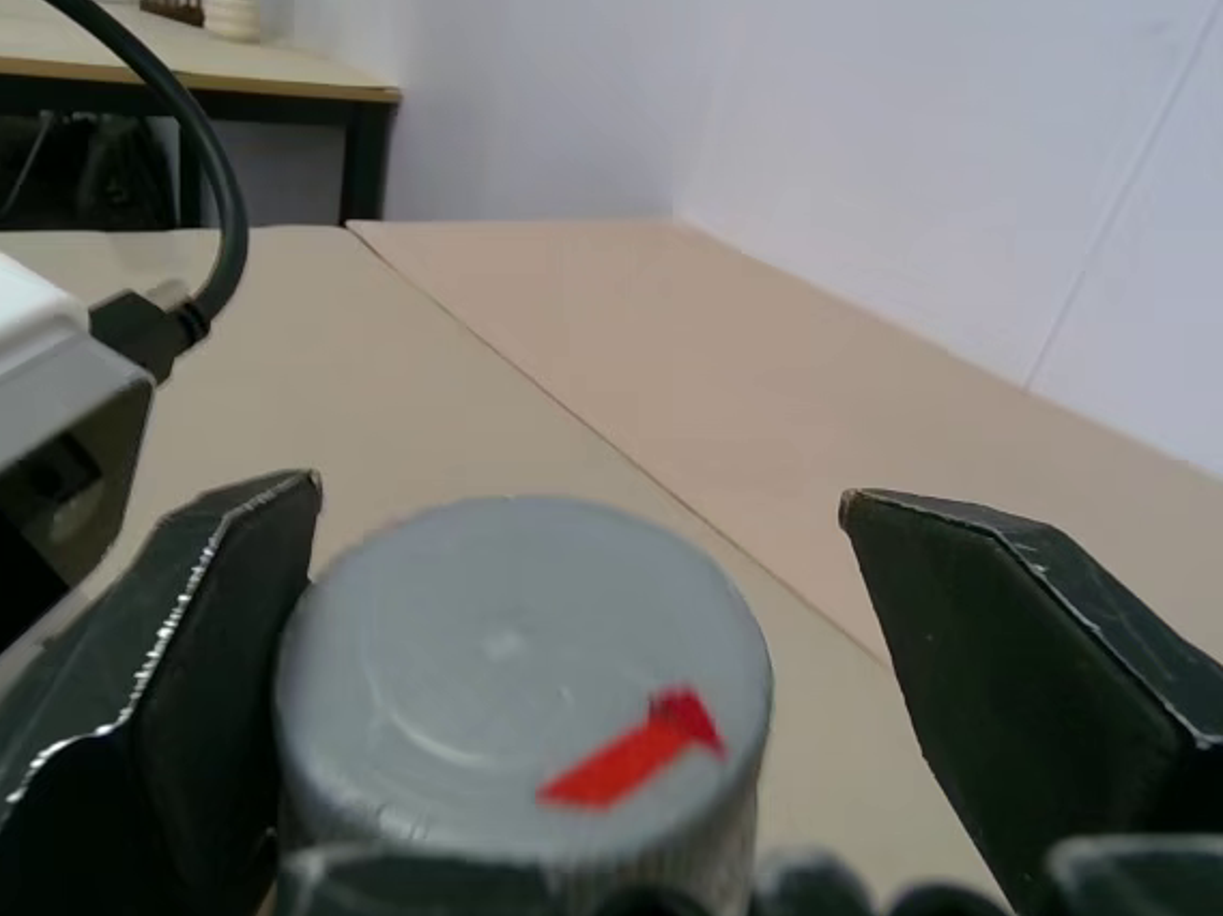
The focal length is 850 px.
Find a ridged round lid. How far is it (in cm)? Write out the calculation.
Pixel: (516, 693)
Endpoints: (276, 675), (769, 734)
Size in pixels = sqrt((769 - 276)^2 + (734 - 675)^2) = 497 px
Real size: about 4.4 cm
Depth = focal length * real size / size in pixels = 850 * 4.4 / 497 = 7.5 cm
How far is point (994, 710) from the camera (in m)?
0.073
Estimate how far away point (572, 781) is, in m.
0.064
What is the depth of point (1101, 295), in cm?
58.3
